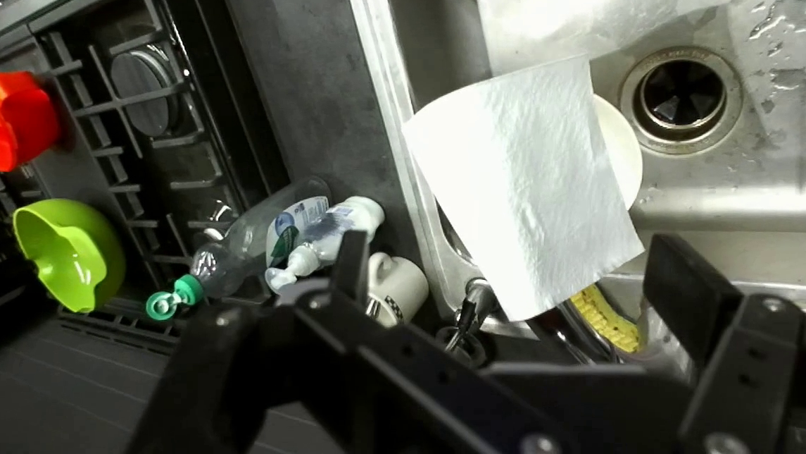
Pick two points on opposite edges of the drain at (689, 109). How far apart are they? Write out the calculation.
Actual size ≈ 11.5 cm
Opposite edges: (656, 53), (711, 146)
Size in the image = sqrt((711 - 656)^2 + (146 - 53)^2) = 108 px
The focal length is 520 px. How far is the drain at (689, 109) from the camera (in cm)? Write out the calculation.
Distance = focal length * actual size / size in the image = 520 * 11.5 / 108 = 55.4 cm
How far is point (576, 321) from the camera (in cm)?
33.2
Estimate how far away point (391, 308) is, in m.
0.584
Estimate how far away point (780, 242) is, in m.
0.498
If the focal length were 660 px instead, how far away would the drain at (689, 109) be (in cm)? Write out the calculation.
Distance = focal length * actual size / size in the image = 660 * 11.5 / 108 = 70.3 cm
